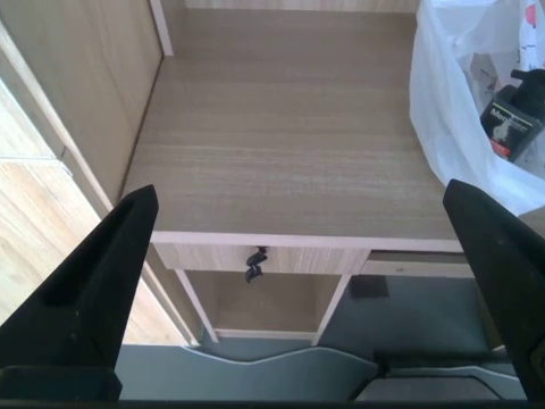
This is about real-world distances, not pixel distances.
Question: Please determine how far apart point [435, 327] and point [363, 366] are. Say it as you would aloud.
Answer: Twenty-five centimetres.

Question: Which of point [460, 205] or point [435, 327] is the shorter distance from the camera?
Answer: Point [460, 205].

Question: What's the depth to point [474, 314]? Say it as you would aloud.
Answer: One hundred fourteen centimetres.

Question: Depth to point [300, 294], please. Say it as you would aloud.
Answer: One hundred two centimetres.

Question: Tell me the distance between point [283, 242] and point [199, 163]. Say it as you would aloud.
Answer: Sixteen centimetres.

